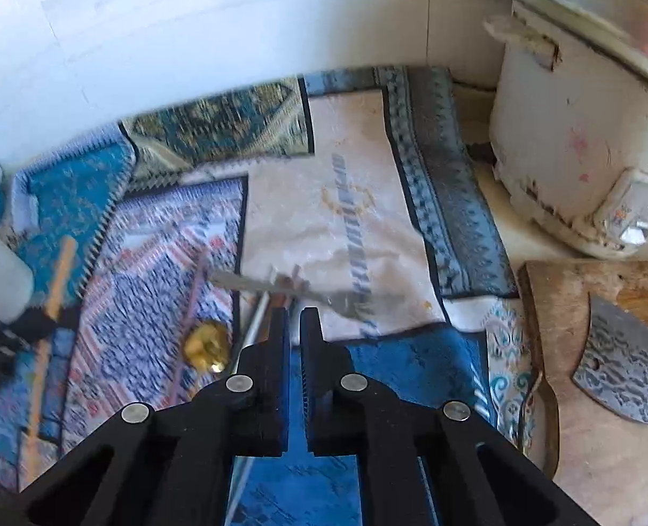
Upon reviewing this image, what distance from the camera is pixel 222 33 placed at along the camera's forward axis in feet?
0.928

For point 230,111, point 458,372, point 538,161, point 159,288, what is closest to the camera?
point 458,372

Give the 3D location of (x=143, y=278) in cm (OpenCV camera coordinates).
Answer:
(-17.5, 1.8, 28.8)

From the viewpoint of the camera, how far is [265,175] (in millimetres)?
344

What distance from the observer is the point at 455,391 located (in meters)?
0.212

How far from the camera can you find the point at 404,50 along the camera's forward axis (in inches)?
12.43

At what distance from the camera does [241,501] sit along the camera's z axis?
18.6 cm

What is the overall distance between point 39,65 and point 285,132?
1.176ft

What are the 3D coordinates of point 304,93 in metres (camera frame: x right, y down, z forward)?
(-0.019, -0.198, 0.350)

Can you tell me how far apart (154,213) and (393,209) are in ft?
0.841

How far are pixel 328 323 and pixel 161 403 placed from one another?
0.151 m

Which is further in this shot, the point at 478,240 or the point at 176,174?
the point at 176,174

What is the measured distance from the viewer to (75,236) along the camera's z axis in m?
0.323

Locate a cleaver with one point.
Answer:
(629,358)

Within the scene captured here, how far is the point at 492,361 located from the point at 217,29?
415 mm

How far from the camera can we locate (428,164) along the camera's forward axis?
1.133 ft

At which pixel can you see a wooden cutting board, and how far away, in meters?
[564, 307], 0.226 meters

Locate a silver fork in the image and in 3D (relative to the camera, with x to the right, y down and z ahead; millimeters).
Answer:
[243,282], at (-68, 17, 277)

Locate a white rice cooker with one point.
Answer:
(595, 140)

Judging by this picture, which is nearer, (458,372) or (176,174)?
(458,372)

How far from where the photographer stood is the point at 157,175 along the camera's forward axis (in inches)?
14.40
